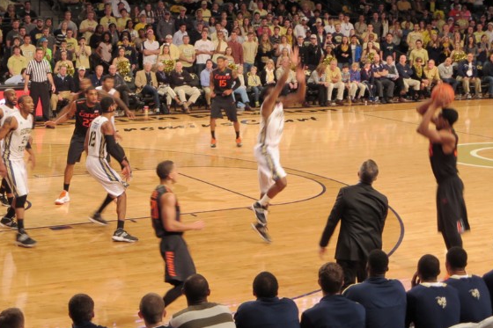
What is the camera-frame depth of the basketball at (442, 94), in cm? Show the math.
Opposite edges: (442, 82), (442, 107)
Actual size parallel to the image plane ≈ 22.0 cm
Apparent size = 107 - 82 = 25 px
Focal length ≈ 920 px
Distance = focal length · actual size / apparent size = 920 · 22.0 / 25 = 809.6 cm
